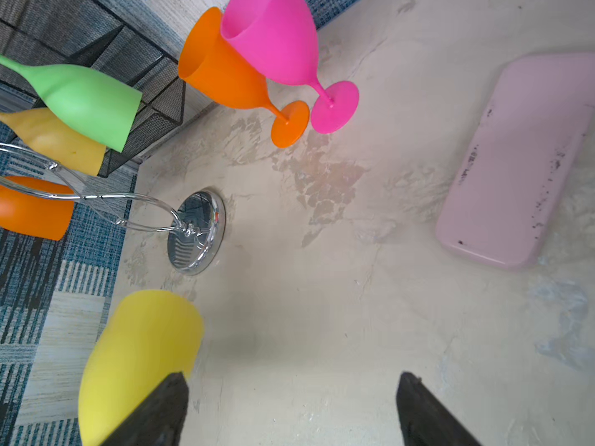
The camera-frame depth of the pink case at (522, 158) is twenty-two centimetres.
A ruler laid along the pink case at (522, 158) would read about seventeen centimetres.
